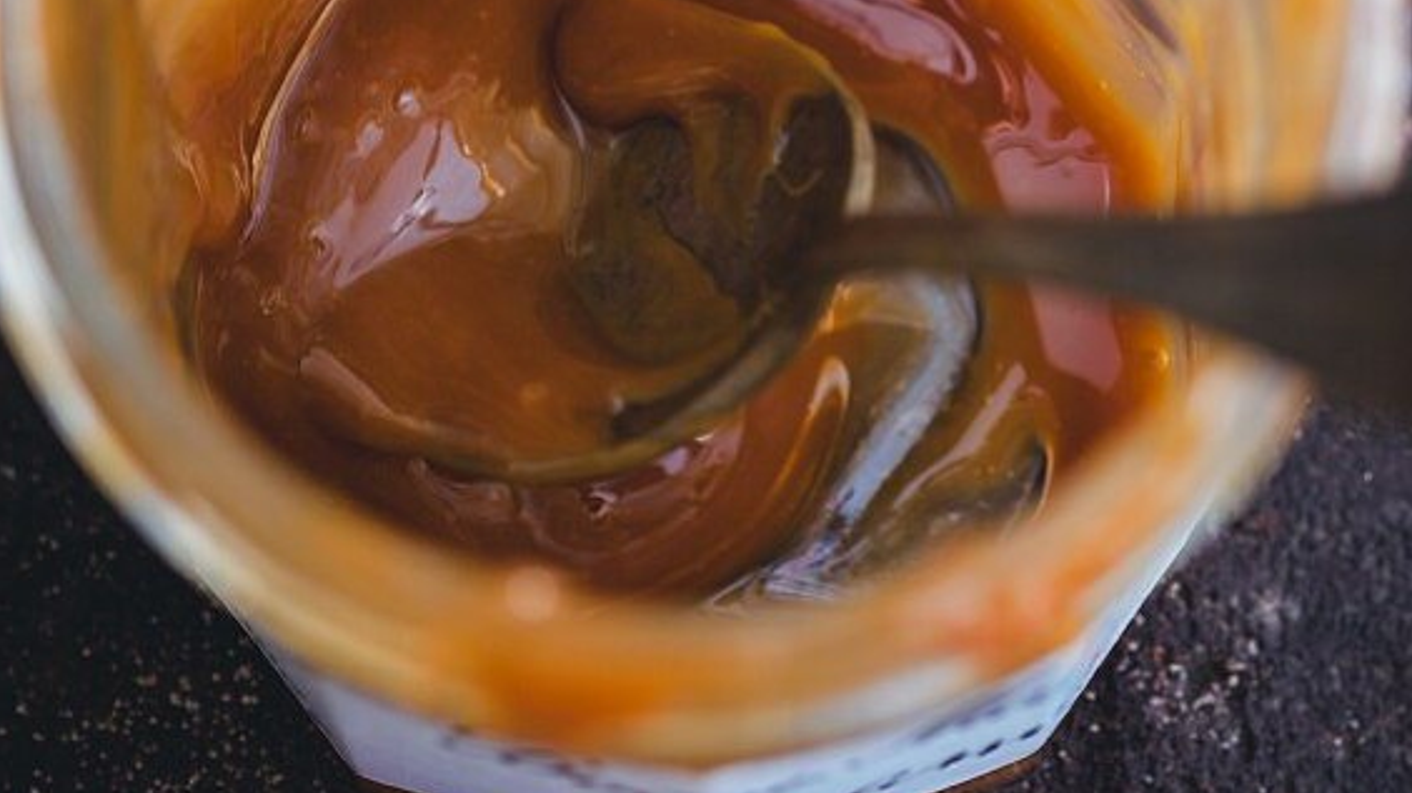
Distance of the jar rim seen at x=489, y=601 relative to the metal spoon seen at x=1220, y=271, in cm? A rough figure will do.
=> 4
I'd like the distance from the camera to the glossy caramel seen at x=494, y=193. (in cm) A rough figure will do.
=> 25
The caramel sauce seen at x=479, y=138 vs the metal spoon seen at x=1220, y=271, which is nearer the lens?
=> metal spoon
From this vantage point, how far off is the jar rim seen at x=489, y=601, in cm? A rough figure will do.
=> 20
